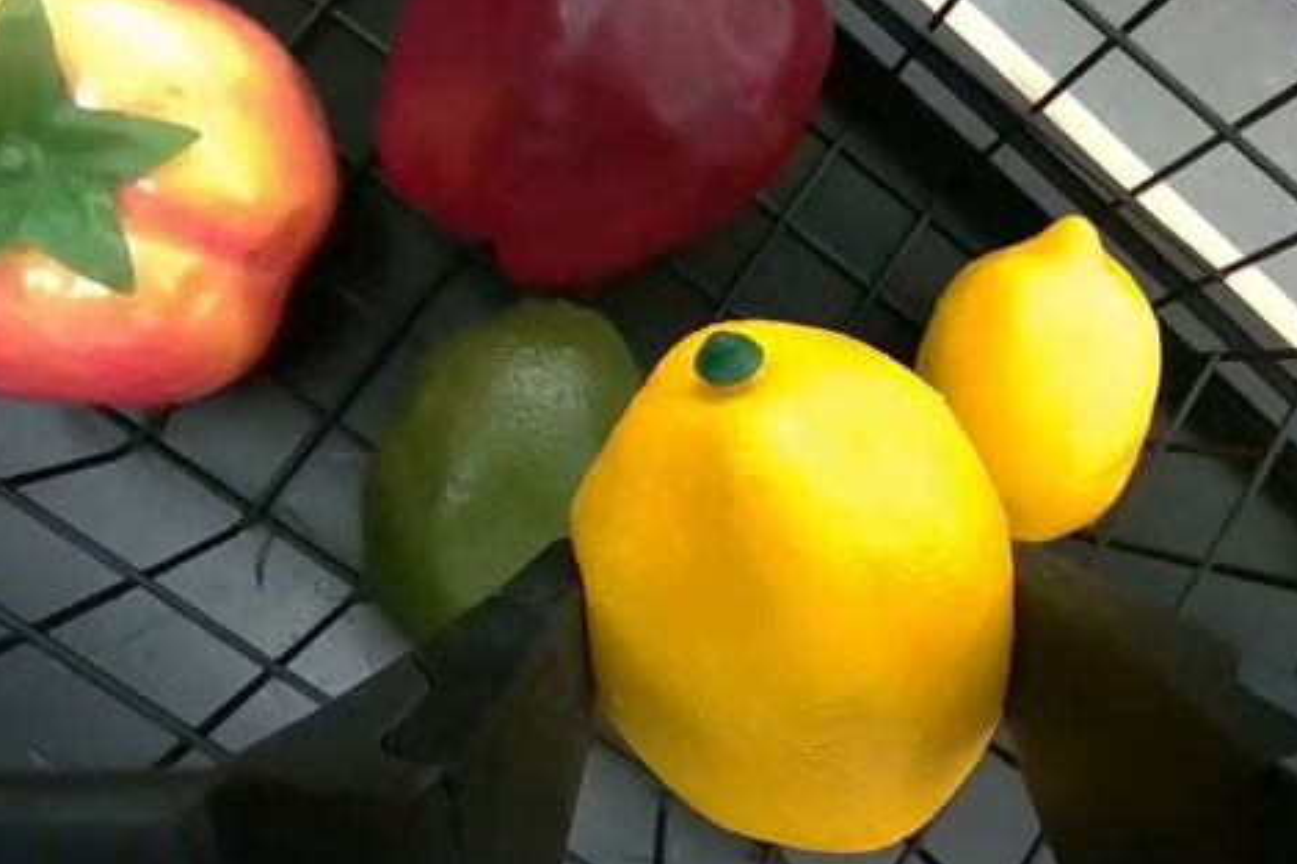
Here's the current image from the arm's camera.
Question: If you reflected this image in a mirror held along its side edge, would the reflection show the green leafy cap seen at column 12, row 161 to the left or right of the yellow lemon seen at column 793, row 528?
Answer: right

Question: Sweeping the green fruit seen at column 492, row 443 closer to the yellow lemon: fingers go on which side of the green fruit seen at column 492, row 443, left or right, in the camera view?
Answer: left

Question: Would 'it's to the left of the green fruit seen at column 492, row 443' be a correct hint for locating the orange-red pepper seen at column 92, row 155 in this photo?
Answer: yes

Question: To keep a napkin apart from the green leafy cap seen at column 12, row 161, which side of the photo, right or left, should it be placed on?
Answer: right

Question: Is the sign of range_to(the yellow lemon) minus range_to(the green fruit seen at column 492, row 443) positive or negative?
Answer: negative

